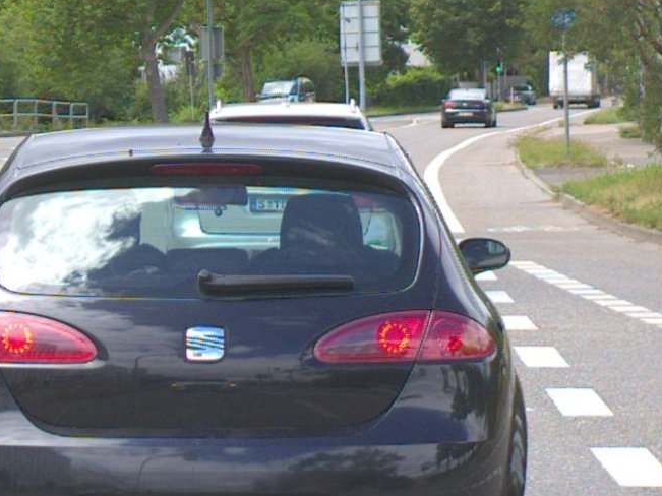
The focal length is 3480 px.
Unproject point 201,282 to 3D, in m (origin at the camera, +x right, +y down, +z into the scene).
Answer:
(-0.34, 0.09, 9.22)

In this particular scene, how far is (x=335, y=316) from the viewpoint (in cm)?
866

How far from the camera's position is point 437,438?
28.4ft

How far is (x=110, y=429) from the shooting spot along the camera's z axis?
858cm

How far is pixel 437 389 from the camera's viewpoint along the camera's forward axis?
868cm

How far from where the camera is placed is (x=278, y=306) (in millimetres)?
9251

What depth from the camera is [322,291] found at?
919 centimetres

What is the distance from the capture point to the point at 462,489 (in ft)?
28.5

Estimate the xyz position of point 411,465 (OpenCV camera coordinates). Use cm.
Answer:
(20, 53, 853)

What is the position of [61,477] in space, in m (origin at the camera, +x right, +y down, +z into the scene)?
(-0.66, 0.56, 8.52)

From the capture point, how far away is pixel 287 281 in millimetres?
10078

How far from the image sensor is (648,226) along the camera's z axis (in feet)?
123
